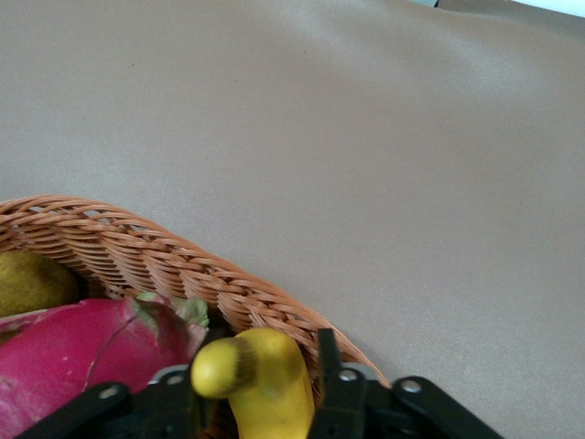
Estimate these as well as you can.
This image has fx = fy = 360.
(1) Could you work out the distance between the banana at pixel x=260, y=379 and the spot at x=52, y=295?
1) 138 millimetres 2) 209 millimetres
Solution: 1
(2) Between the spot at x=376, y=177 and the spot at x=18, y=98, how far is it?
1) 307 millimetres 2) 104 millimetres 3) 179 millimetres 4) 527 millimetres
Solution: 1
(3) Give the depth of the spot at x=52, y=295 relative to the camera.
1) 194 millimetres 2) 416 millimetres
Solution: 1
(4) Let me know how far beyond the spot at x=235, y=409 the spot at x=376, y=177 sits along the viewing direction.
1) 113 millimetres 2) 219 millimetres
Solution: 1
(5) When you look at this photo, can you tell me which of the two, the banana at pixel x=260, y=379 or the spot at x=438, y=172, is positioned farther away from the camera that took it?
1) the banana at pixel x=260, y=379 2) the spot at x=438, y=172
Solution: 2
